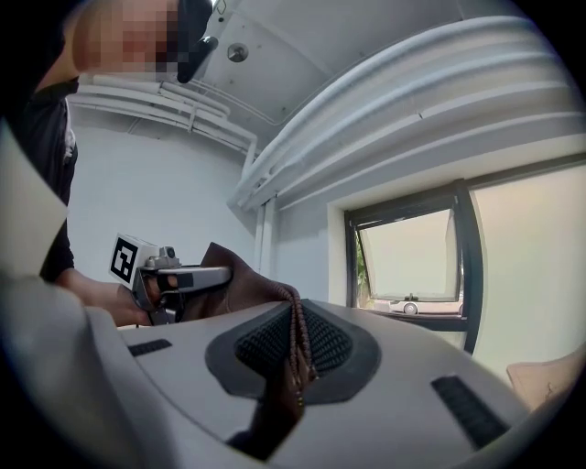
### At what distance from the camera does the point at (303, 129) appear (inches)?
25.2 in

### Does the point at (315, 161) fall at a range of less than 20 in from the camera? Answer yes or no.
no

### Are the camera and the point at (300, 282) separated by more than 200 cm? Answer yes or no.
no

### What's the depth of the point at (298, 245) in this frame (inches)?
51.9 in

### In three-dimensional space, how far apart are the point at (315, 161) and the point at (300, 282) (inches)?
39.3 in

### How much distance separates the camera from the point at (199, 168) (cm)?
144.5 cm

